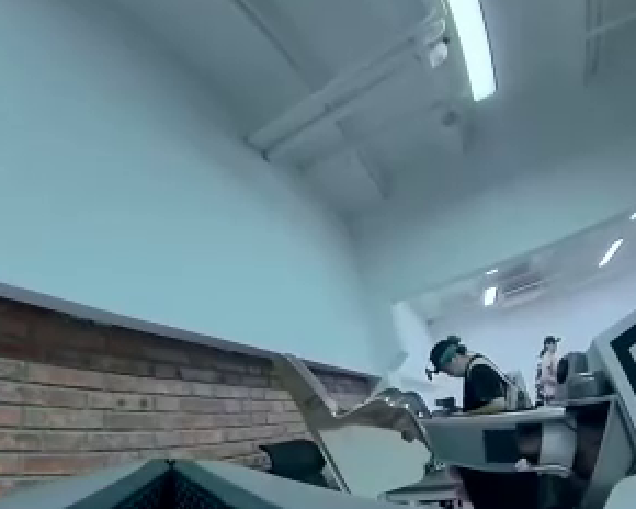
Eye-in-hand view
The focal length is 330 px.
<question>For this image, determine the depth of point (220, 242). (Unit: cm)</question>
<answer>Close to 141.2 cm.</answer>
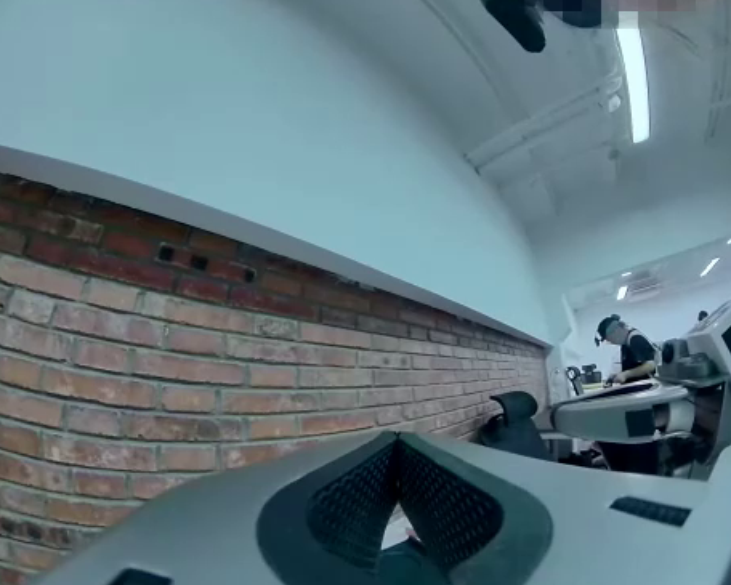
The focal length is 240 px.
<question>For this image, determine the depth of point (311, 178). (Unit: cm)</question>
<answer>Close to 63.6 cm.</answer>
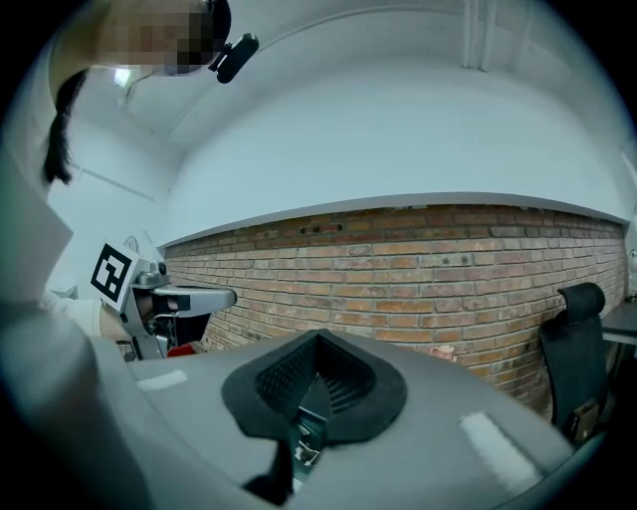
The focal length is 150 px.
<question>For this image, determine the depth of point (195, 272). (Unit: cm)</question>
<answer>Close to 114.7 cm.</answer>
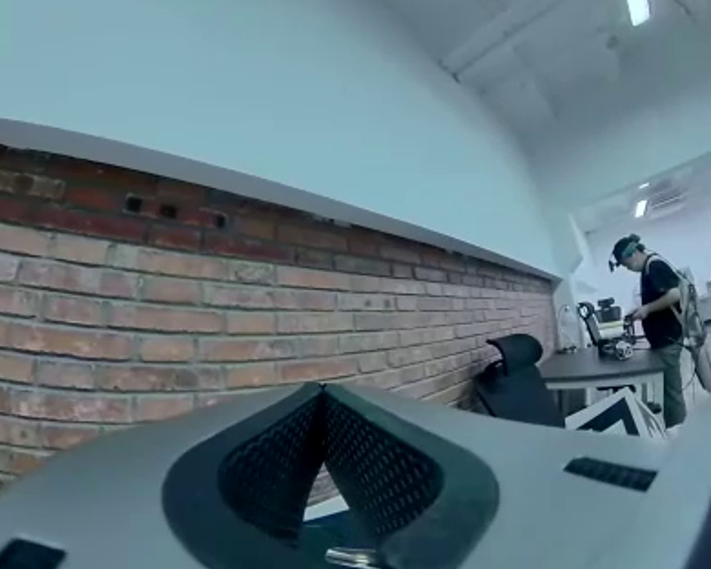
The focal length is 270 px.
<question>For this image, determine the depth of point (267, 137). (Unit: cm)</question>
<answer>Close to 55.7 cm.</answer>
